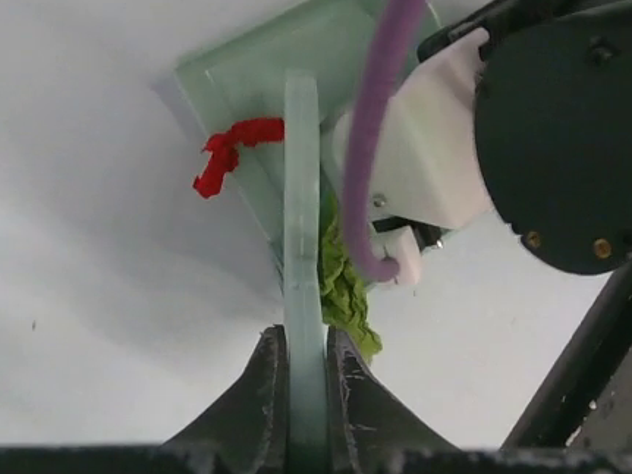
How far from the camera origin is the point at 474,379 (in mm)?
348

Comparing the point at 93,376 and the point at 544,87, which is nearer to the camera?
the point at 544,87

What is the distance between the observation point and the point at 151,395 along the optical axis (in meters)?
0.299

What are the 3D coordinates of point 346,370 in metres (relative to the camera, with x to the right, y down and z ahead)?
(0.006, 0.026, 0.108)

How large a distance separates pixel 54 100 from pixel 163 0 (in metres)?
0.071

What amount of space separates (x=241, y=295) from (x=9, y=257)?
0.114m

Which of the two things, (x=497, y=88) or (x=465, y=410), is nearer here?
(x=497, y=88)

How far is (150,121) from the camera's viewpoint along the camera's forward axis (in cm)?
28.6

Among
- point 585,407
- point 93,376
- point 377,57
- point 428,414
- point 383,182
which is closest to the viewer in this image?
point 377,57

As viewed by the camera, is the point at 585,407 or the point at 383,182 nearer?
the point at 383,182

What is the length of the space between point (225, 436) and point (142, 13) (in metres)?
0.253

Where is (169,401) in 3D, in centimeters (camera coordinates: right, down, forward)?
(-7.8, 8.8, 30.2)

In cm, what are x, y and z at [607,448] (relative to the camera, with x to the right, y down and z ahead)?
(19.7, 14.3, 37.6)

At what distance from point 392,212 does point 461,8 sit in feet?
0.553

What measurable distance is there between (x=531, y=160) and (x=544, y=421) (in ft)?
0.960

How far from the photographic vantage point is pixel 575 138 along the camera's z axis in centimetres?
11.7

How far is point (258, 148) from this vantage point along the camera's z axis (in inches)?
11.83

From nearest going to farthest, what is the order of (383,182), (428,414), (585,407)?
1. (383,182)
2. (428,414)
3. (585,407)

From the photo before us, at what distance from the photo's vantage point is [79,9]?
10.77 inches

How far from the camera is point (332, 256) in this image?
27.4 centimetres

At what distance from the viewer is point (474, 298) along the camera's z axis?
1.125ft

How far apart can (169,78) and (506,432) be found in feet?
0.951

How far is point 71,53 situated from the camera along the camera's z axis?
274 mm
